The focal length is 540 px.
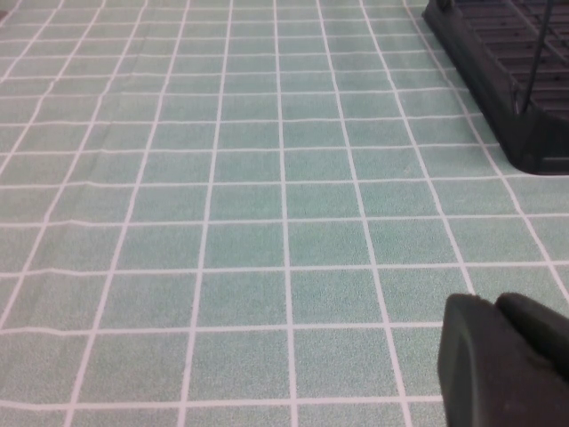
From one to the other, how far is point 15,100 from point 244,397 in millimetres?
369

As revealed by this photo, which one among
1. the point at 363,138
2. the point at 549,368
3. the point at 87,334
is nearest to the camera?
the point at 549,368

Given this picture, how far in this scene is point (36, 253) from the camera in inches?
12.64

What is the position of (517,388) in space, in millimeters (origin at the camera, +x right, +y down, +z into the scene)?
(33, 23, 74)

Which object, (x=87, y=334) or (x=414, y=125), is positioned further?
(x=414, y=125)

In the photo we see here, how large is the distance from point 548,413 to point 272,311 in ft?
0.708

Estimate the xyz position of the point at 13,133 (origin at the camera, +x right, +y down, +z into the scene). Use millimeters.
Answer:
(-211, -69, 432)

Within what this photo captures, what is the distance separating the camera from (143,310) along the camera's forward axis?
0.282 metres

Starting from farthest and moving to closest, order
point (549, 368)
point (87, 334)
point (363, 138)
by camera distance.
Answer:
point (363, 138)
point (87, 334)
point (549, 368)

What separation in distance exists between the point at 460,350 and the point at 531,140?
31.8 centimetres

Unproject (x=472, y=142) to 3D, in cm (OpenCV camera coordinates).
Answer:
(14.1, -5.7, 39.6)

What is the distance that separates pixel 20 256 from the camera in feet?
1.052

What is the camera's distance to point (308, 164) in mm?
381

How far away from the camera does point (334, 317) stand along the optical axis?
0.274 meters

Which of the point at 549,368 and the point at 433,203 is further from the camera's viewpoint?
the point at 433,203

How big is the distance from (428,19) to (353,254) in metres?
0.377

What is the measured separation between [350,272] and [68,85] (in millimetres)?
339

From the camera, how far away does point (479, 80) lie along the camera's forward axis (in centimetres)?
44.2

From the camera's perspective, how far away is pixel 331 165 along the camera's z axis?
0.378m

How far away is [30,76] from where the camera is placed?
512 millimetres

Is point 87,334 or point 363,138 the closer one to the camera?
point 87,334

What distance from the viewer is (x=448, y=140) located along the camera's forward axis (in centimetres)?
40.0

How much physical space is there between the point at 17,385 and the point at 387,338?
0.575 ft
